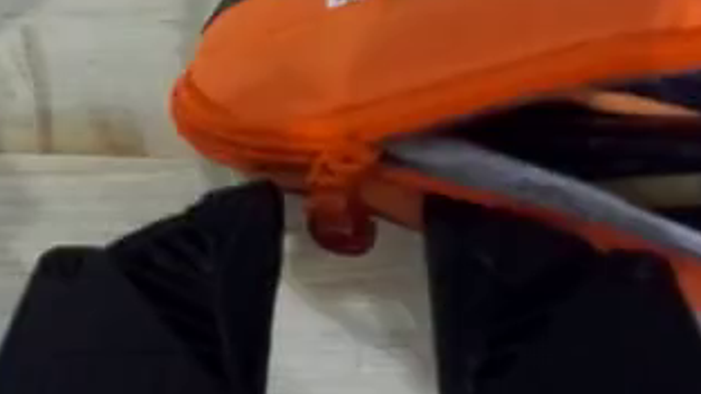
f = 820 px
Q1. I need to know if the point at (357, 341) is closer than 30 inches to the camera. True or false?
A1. True

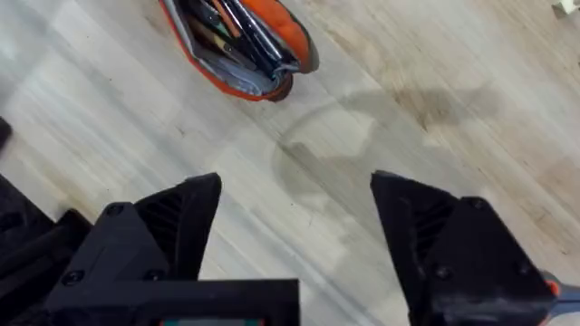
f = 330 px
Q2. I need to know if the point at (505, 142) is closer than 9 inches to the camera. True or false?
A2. False

